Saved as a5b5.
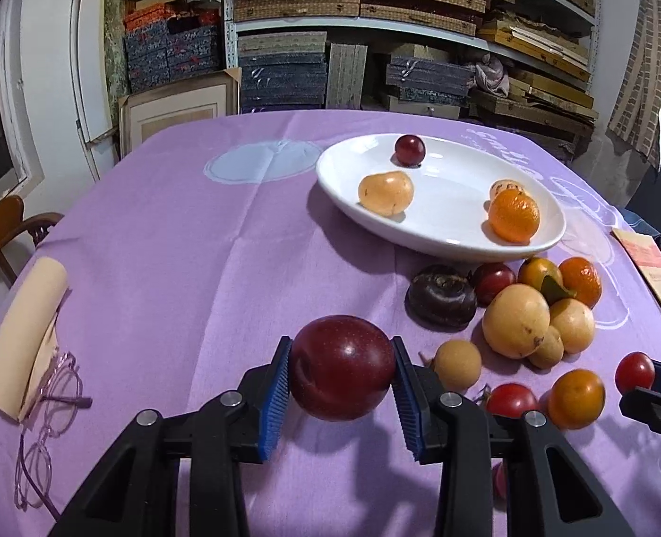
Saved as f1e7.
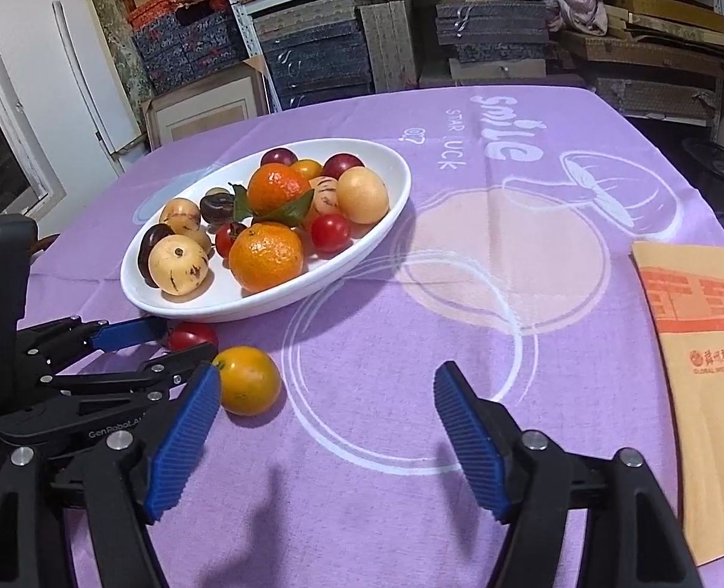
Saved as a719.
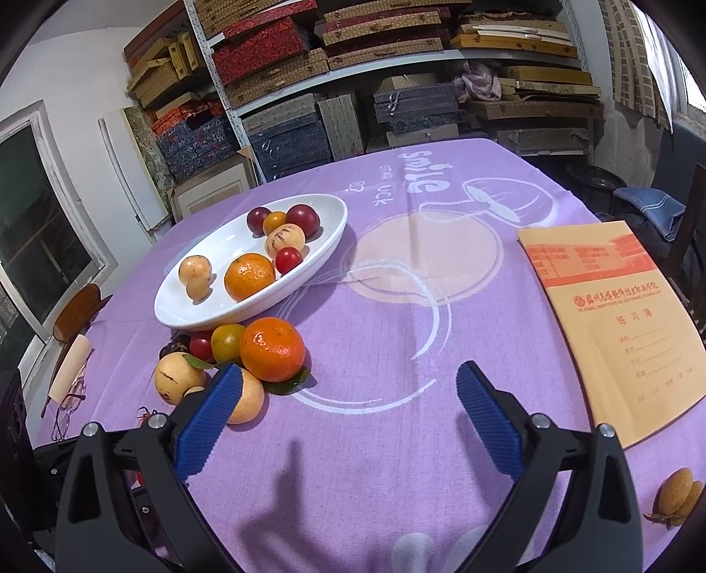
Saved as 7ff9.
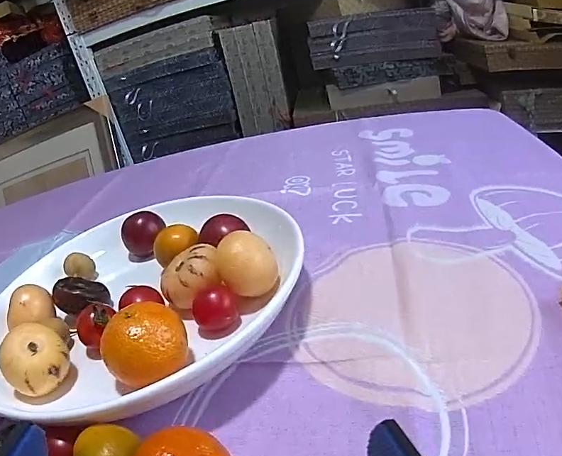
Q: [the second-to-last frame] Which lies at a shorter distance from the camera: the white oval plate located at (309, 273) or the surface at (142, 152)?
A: The white oval plate located at (309, 273)
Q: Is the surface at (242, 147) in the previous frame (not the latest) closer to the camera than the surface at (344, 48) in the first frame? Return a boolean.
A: False
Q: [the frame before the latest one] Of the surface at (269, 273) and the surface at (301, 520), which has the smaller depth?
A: The surface at (301, 520)
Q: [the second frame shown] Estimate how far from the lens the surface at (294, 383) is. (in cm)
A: 20.2 centimetres
